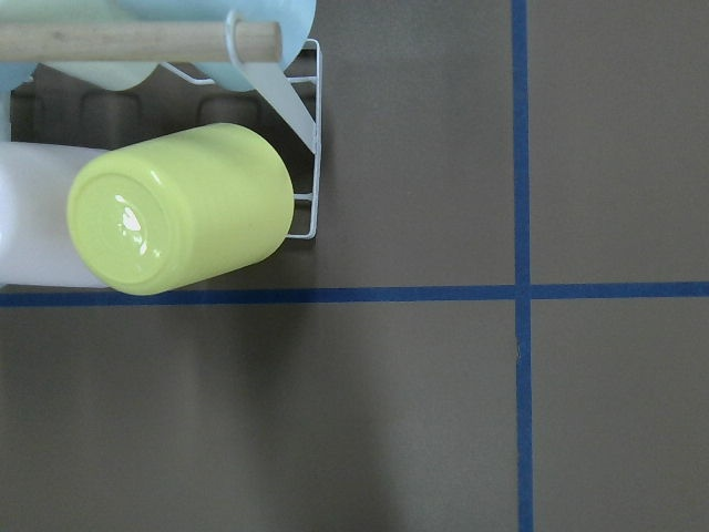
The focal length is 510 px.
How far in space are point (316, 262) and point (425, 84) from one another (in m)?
0.141

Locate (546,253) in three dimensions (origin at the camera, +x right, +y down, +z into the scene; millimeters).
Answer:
(127, -7, 340)

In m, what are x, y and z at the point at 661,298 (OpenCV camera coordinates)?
(0.200, 0.022, 0.335)

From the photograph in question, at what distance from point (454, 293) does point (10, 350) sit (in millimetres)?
321

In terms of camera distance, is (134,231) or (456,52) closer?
(134,231)

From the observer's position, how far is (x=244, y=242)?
225 millimetres

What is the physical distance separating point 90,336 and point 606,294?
1.172ft

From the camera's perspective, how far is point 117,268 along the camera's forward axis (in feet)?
0.659

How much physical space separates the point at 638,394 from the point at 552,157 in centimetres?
16.6

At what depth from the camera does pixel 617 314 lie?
0.337 meters

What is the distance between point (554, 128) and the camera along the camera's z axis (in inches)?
13.36

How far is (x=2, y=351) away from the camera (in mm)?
371

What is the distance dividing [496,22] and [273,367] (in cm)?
27.8

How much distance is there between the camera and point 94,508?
1.204ft

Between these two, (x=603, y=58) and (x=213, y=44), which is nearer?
(x=213, y=44)

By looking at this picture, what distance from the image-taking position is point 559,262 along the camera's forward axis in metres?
0.339

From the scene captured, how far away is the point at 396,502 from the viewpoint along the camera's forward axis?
35.0cm

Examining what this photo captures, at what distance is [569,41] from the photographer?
1.109 ft

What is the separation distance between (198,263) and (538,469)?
0.882 feet

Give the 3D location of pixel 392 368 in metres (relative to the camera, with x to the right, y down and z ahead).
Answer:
(0.025, 0.071, 0.349)
